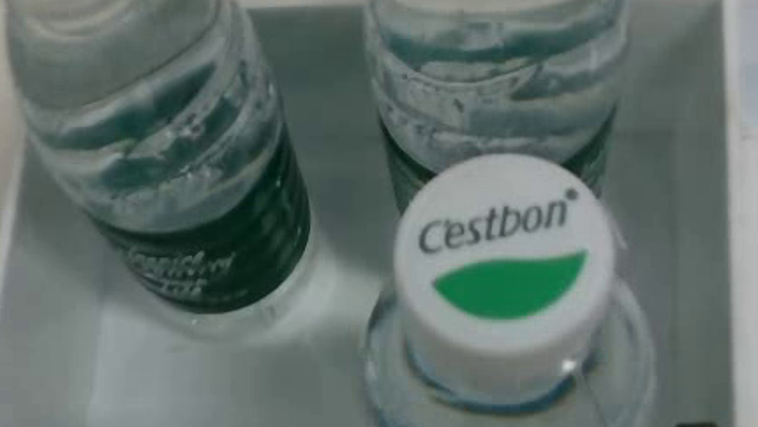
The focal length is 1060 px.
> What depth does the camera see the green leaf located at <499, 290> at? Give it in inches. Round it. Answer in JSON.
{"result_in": 6}
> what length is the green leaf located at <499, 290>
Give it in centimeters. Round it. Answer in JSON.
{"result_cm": 2}
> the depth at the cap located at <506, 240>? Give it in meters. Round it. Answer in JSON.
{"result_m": 0.16}
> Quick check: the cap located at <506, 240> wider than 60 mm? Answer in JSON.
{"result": false}
